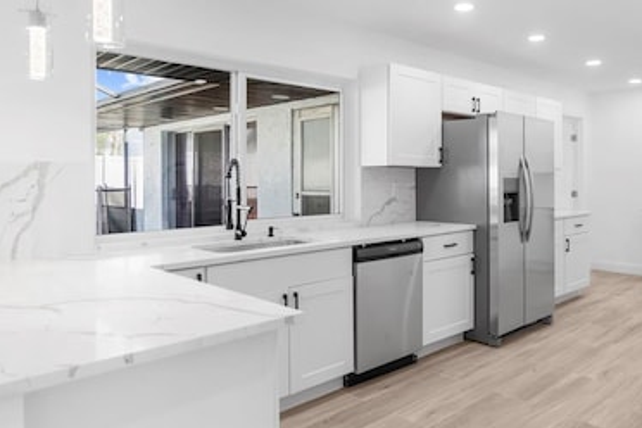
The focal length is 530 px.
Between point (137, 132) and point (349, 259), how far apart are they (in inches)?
59.8

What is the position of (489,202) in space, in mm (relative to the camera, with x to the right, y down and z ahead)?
(1306, -86, 3922)

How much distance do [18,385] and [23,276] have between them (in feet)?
4.18

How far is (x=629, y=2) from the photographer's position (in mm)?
3176

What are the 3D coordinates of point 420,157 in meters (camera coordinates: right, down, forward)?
(0.79, -0.44, 4.05)

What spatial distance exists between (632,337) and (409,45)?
10.1ft

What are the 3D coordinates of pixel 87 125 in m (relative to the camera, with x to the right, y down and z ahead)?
(-1.19, -0.48, 2.99)

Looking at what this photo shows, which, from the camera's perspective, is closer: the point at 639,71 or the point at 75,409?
the point at 75,409

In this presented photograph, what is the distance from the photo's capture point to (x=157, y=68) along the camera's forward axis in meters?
3.48

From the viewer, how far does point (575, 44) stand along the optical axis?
428 centimetres

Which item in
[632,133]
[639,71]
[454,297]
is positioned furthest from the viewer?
[632,133]

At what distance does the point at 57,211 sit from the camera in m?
2.92

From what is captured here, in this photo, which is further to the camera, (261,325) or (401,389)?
(401,389)

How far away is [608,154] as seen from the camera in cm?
669

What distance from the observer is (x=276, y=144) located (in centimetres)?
412

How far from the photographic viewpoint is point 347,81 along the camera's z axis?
13.5 feet

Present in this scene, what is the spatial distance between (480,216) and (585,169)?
376 cm

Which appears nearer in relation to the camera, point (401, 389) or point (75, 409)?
point (75, 409)

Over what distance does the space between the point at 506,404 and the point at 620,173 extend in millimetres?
4951

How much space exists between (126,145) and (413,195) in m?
2.28

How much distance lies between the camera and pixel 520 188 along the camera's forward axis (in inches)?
160

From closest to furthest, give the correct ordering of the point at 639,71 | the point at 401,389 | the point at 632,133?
the point at 401,389 → the point at 639,71 → the point at 632,133

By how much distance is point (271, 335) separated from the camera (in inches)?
59.6
